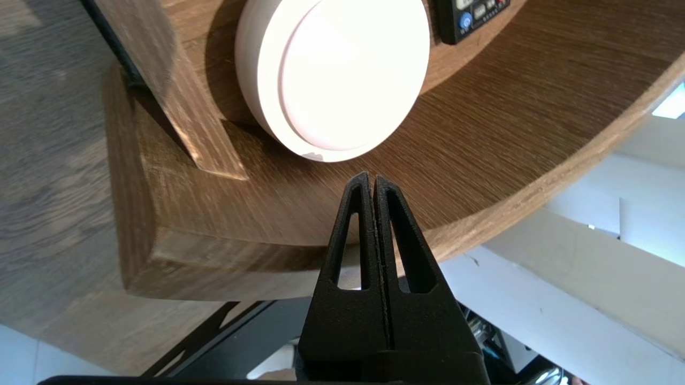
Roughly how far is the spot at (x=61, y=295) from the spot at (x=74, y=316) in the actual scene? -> 65 millimeters
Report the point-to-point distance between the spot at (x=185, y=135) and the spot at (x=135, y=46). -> 33 millimeters
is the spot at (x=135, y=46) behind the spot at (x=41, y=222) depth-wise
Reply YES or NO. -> NO
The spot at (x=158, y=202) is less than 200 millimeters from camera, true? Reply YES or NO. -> YES
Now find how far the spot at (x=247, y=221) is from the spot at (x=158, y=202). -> 29 millimeters
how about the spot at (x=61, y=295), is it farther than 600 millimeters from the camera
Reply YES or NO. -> YES
